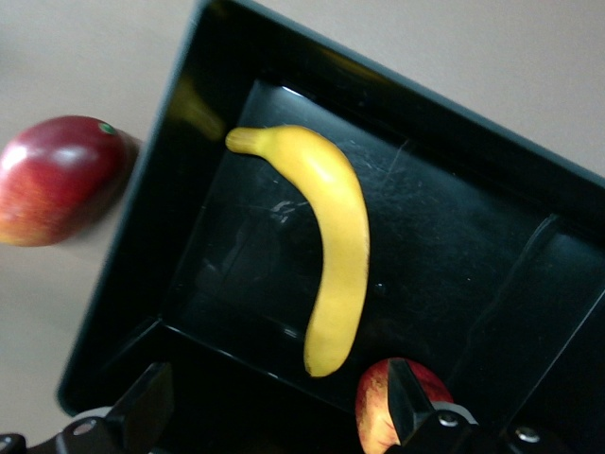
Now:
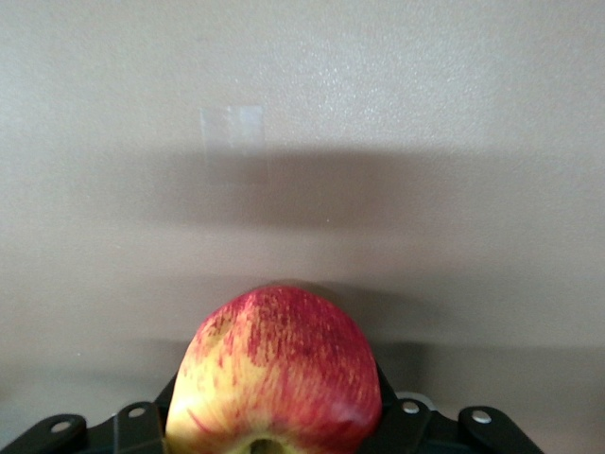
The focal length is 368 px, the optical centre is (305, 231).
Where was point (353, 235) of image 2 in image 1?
out of view
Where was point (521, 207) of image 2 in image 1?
out of view
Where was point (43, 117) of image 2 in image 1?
out of view
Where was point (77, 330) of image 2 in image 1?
out of view
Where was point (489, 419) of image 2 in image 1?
on the gripper
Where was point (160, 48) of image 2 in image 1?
out of view
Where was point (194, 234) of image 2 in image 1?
out of view
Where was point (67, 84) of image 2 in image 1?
out of view
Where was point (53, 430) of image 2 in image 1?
on the gripper
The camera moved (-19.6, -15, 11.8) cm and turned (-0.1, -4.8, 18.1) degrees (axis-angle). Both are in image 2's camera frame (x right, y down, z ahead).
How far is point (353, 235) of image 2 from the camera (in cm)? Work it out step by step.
Same point in image 1: out of view, so can't triangulate
Depth ≈ 14.2 cm
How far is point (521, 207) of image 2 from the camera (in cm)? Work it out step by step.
Same point in image 1: out of view, so can't triangulate
Depth ≈ 13.5 cm
